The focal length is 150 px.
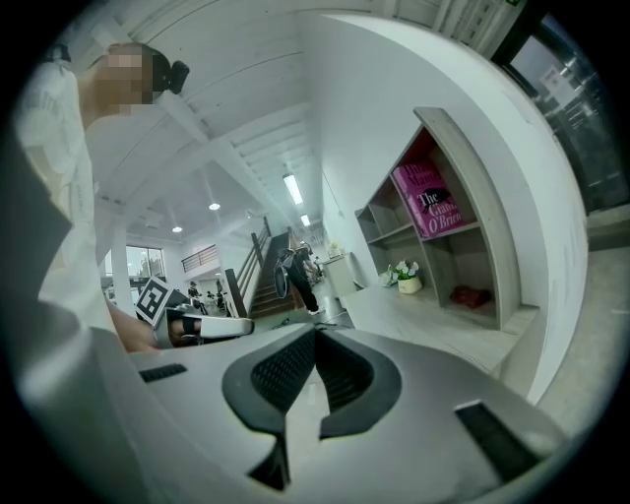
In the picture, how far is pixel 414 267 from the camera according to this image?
689mm

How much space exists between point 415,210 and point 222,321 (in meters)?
0.547

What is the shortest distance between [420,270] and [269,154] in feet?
8.054

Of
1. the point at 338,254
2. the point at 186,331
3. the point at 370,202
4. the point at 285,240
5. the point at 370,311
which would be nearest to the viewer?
the point at 186,331

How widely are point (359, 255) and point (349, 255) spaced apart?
626 millimetres

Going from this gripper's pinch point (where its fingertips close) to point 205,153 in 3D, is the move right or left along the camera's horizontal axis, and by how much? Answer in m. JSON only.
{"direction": "left", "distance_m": 1.306}

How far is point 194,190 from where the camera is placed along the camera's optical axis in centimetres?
189.7

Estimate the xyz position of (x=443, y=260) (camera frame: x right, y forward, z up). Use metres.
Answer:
(0.488, 0.461, -0.039)

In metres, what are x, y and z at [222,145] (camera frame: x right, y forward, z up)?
(-1.093, 1.369, 1.245)

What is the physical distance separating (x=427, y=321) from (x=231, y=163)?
2.425 meters

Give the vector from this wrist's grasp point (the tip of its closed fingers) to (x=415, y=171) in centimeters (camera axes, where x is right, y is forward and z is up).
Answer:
(34.3, 29.9, 31.5)

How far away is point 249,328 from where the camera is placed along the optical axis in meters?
0.189

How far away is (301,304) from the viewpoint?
291.8 centimetres

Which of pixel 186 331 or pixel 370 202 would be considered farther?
pixel 370 202

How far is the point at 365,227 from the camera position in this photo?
110.1cm

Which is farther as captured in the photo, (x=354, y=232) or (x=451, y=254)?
(x=354, y=232)

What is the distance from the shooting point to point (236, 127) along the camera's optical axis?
1.277 metres

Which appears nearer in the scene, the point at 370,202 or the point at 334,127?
the point at 370,202

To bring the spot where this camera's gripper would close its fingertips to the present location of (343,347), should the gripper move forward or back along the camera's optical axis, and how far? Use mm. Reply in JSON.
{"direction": "back", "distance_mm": 36}

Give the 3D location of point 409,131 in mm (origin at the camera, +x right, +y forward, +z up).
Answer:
(368, 424, 462)

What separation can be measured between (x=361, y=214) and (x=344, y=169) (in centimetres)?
61.5

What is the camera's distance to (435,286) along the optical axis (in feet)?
1.494

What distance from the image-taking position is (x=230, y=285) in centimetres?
299.3

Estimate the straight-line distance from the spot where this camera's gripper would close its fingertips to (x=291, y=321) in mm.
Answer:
2565

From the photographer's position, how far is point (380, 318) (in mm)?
589

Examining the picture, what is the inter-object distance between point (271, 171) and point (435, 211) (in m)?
2.706

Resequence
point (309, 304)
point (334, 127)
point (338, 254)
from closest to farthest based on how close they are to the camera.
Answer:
1. point (334, 127)
2. point (309, 304)
3. point (338, 254)
